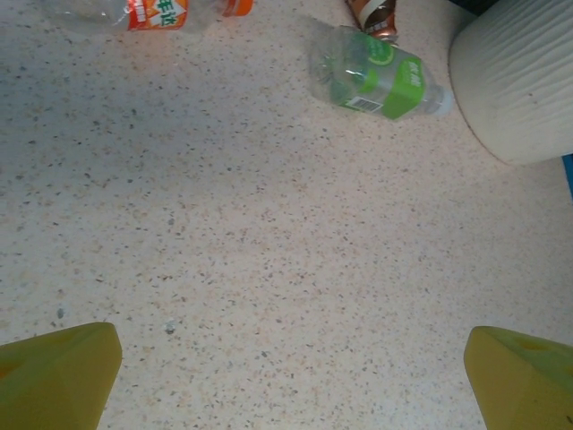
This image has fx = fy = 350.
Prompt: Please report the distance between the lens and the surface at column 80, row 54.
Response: 0.239m

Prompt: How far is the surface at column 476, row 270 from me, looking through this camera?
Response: 0.401m

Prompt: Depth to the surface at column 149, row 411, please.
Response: 0.212m

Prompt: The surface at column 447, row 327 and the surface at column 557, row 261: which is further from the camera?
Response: The surface at column 557, row 261

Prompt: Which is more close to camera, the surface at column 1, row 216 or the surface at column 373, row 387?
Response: The surface at column 1, row 216

